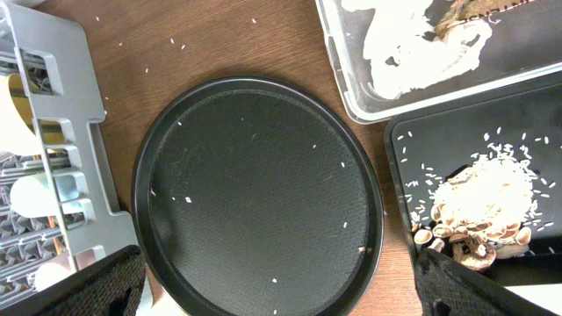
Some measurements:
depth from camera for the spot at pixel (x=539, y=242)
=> 0.289 m
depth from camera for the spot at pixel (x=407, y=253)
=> 0.333 m
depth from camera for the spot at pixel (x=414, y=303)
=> 0.334 m
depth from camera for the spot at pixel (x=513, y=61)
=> 0.282 m
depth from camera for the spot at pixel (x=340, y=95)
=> 0.342 m
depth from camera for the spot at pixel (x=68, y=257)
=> 0.373 m
